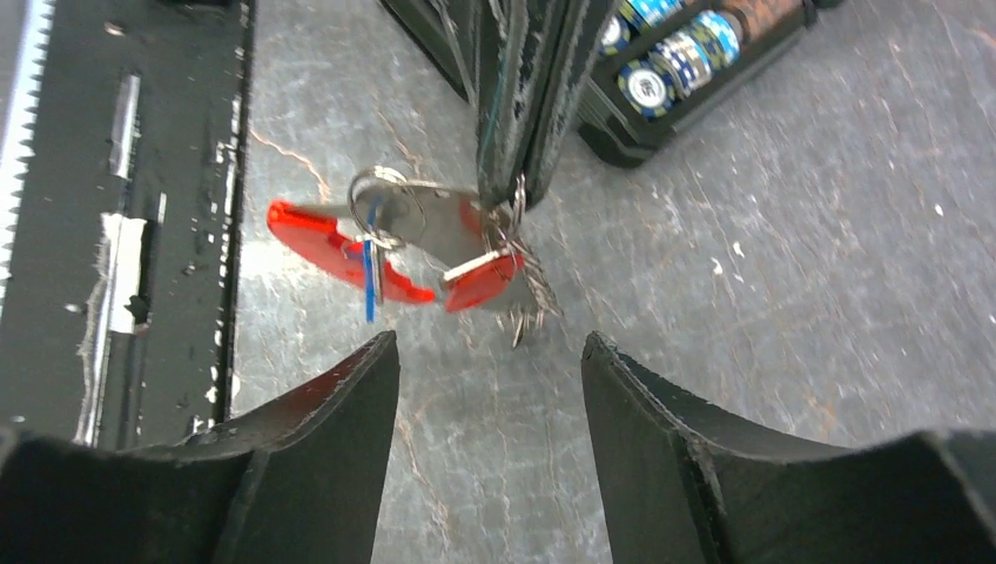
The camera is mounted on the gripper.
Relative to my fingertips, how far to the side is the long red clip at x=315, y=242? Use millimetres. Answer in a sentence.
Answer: To line the gripper up with the long red clip at x=315, y=242, it needs to move 57 mm to the left.
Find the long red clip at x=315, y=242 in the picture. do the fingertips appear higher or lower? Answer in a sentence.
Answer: The fingertips are lower in the picture.
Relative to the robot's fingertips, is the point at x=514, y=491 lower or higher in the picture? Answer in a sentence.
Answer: In the picture, the point at x=514, y=491 appears lower than the robot's fingertips.
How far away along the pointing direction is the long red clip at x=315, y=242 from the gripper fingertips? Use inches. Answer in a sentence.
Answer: Along the tool axis, the long red clip at x=315, y=242 sits beyond the tool tip by 1.3 in.
